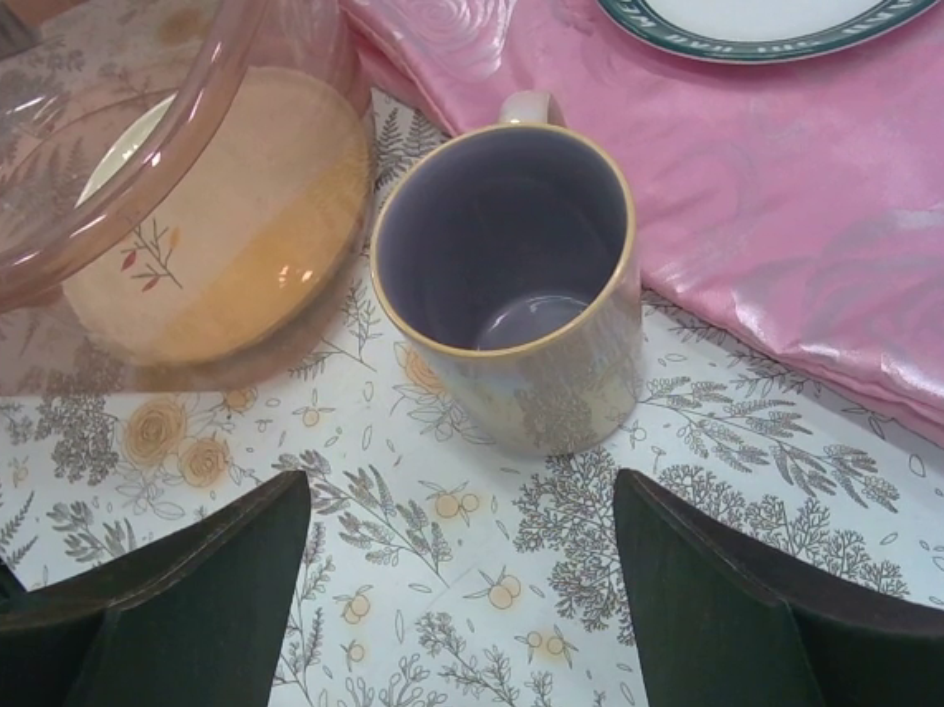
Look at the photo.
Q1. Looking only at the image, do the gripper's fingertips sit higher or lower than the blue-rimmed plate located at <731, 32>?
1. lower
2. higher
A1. 1

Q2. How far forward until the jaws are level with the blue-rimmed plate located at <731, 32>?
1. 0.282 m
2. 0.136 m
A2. 1

